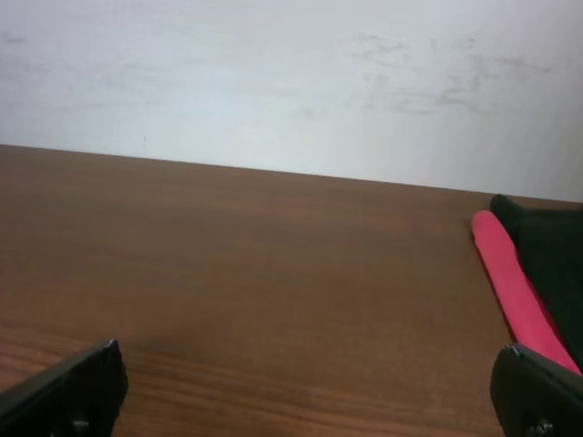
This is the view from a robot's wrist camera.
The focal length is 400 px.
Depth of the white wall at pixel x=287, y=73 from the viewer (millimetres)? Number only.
568

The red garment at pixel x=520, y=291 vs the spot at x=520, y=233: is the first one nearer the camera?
yes

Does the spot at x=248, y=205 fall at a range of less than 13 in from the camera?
no

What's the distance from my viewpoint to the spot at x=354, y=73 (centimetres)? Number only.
55.4

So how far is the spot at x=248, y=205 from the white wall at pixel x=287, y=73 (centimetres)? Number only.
20.1

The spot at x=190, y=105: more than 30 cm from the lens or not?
yes

